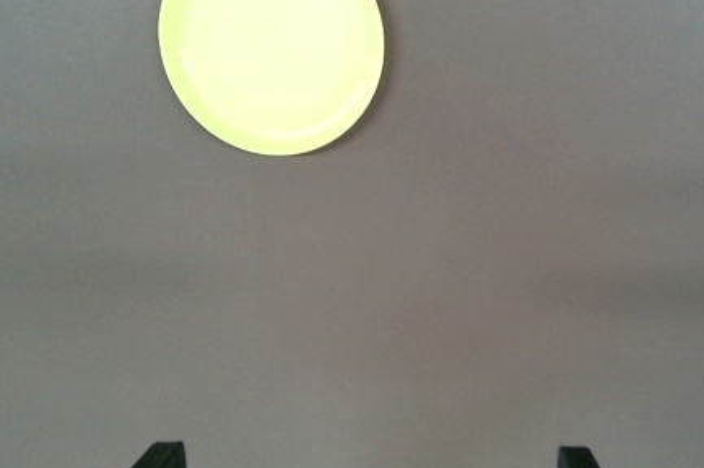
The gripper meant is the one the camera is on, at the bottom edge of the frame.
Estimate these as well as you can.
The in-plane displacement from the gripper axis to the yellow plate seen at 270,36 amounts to 111 millimeters left and 181 millimeters up.
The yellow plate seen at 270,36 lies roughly 440 millimeters from the fingertips.
